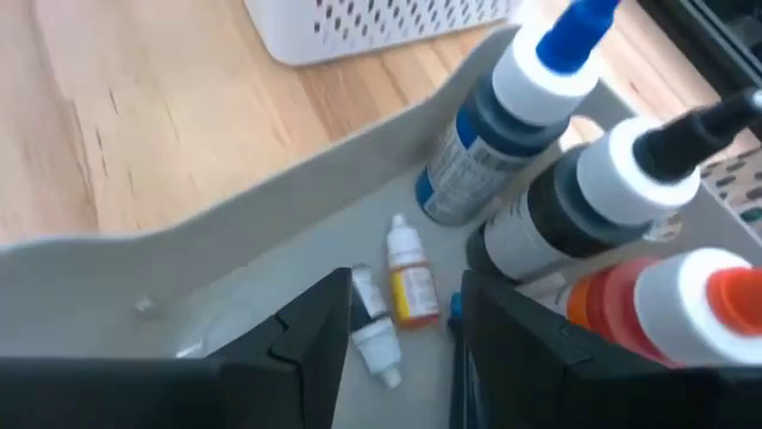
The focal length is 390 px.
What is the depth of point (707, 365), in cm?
9.3
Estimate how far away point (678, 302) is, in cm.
9.2
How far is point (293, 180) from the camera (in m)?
0.137
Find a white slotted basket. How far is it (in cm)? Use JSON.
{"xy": [313, 30], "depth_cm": 19.0}
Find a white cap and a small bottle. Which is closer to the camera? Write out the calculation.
White cap: pixel (623, 192), depth ~ 10.6 cm
Small bottle: pixel (413, 292), depth ~ 15.8 cm
Depths: 10.6 < 15.8
Closer to the camera: white cap
